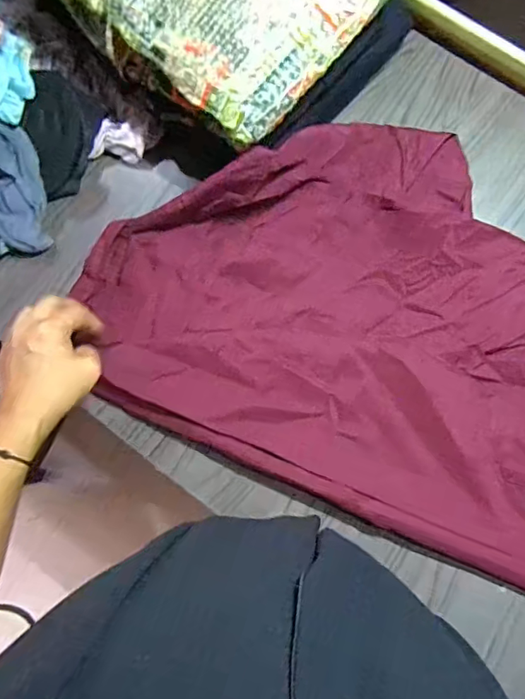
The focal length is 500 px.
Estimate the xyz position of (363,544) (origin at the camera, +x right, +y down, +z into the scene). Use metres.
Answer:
(0.103, 0.193, 0.503)

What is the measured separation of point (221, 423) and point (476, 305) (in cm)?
29.1

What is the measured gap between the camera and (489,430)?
19.42 inches

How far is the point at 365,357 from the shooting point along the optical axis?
0.510m

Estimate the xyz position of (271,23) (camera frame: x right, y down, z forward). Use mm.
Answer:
(9, -294, 425)

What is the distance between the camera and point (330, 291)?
1.757 feet

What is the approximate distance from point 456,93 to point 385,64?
3.69 inches

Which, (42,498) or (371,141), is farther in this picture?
(42,498)

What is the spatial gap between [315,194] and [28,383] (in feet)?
1.114

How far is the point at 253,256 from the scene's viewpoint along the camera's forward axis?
1.827 ft

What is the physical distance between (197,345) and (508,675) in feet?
1.456

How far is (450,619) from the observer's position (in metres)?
0.487

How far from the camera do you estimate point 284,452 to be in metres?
0.511

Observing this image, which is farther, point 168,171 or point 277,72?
point 168,171

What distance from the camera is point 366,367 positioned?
50.8cm

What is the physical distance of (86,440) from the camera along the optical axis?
1366 mm

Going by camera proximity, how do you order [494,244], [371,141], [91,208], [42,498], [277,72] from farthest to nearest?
[42,498] → [91,208] → [371,141] → [494,244] → [277,72]

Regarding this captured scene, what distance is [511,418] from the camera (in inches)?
19.42

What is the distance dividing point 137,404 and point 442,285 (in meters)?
0.342

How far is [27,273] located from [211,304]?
21.8cm

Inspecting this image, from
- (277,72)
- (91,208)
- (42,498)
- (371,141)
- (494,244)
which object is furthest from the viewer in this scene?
(42,498)

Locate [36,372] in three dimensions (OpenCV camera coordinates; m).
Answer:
(-0.187, 0.016, 0.452)

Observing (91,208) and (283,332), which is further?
(91,208)
